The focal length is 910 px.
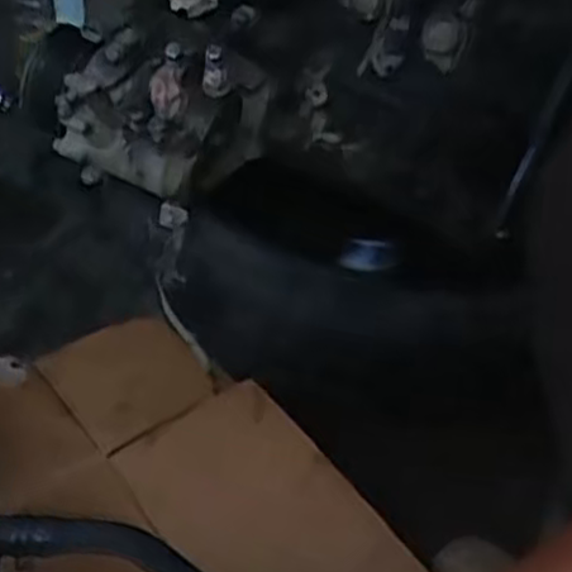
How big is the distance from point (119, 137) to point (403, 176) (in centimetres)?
30.0

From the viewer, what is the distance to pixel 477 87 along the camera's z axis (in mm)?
952

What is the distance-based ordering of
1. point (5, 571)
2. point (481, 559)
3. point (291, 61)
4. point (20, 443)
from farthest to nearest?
point (291, 61) → point (20, 443) → point (481, 559) → point (5, 571)

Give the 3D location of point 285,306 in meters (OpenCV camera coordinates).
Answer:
(-0.001, 0.020, 0.867)

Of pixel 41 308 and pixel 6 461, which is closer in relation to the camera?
pixel 6 461

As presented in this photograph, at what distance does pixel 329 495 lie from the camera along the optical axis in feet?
2.604

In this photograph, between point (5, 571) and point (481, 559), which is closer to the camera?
point (5, 571)

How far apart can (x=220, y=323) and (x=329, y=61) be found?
301 millimetres

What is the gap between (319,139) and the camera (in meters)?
0.981

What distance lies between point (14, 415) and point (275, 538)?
28.3cm

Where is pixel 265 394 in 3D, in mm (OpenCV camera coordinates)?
(-20, 105, 874)

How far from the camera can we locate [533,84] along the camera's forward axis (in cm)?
95.7

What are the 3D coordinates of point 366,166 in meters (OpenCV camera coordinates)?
(0.085, -0.127, 0.984)

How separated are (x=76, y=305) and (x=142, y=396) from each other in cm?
18.8

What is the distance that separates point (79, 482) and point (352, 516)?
0.253 metres

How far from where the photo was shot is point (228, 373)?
89.6cm

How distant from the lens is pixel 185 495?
2.638ft

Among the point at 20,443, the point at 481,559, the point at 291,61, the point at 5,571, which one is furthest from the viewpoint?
the point at 291,61

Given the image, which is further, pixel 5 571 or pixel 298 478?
pixel 298 478

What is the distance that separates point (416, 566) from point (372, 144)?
0.443m

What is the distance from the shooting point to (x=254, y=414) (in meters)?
0.861

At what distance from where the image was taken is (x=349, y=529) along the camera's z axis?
77.1cm

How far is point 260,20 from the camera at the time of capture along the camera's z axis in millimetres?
948
